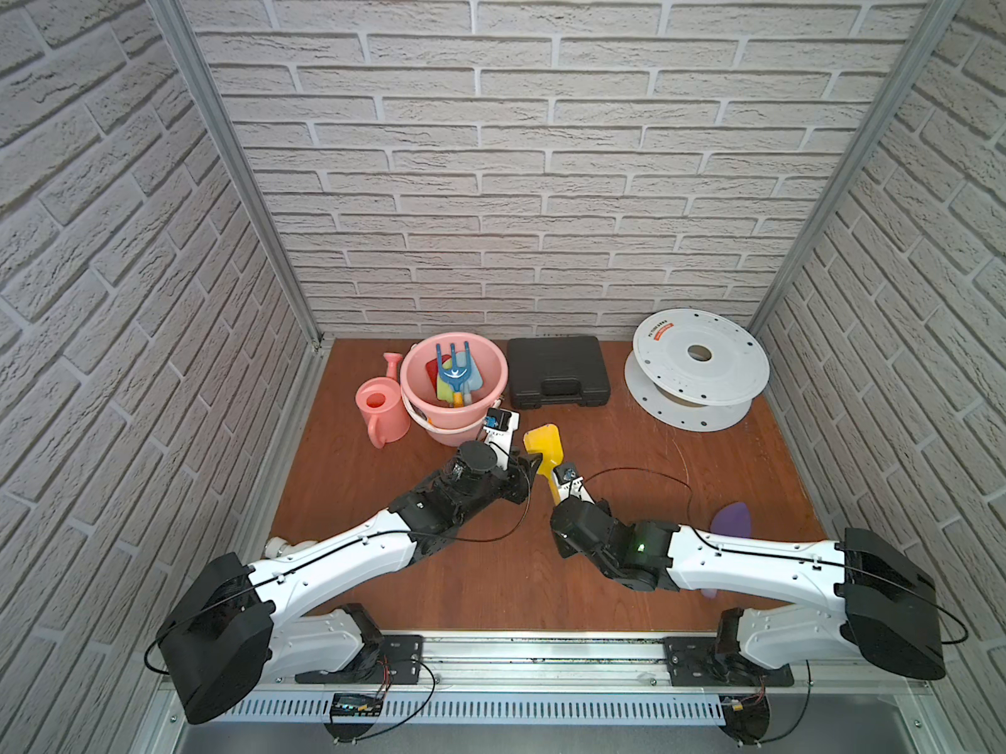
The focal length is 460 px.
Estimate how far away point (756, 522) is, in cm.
90.9
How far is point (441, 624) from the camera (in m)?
0.79
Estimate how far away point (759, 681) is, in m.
0.74
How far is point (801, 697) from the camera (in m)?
0.73
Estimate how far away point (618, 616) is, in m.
0.80
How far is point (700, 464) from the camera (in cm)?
100.0
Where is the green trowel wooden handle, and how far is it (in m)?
(444, 390), 1.000 m
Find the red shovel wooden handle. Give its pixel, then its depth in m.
(432, 374), 1.000 m
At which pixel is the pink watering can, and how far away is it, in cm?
(388, 419), 94.5 cm
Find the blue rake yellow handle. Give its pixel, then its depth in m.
(456, 381), 0.991 m
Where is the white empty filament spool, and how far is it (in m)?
(699, 371), 1.038 m
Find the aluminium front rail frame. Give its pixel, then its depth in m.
(543, 692), 0.723 m
